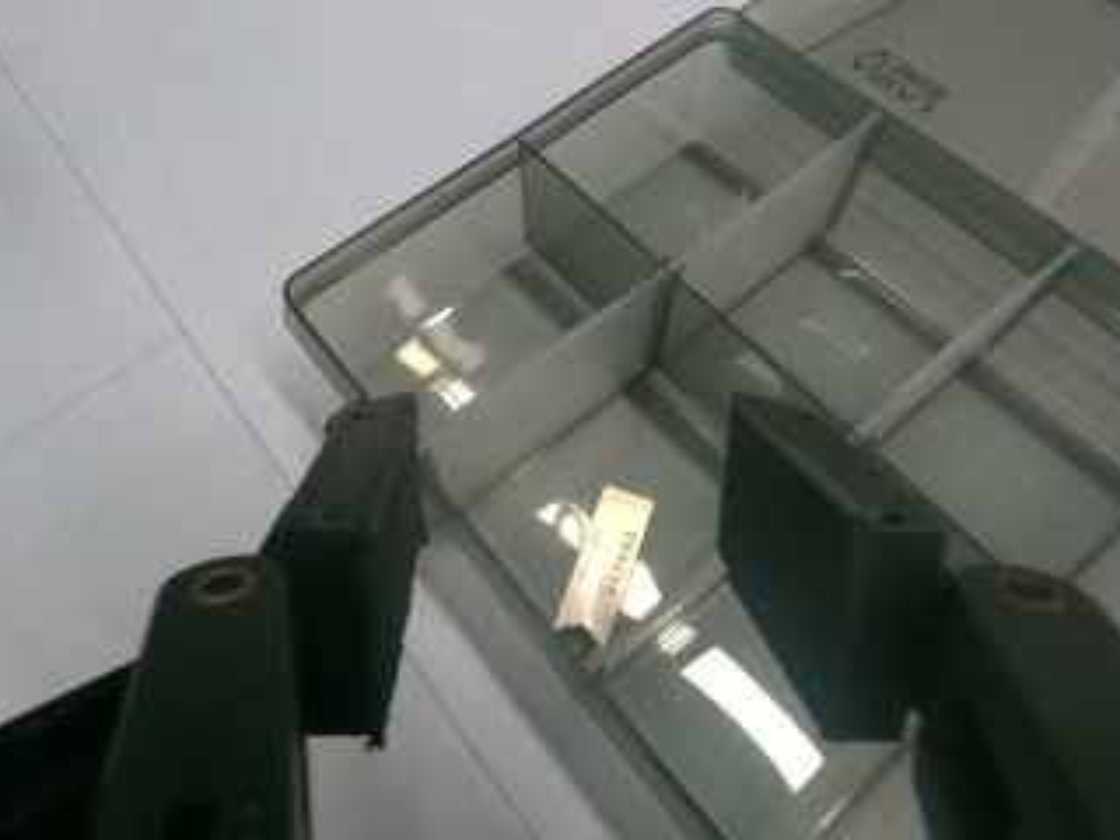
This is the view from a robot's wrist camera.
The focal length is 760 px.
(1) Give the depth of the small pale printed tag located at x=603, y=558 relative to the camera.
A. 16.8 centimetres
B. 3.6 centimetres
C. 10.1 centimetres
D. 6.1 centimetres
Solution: A. 16.8 centimetres
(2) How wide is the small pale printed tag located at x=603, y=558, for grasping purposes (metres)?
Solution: 0.012 metres
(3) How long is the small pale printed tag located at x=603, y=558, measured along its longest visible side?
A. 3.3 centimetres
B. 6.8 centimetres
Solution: A. 3.3 centimetres
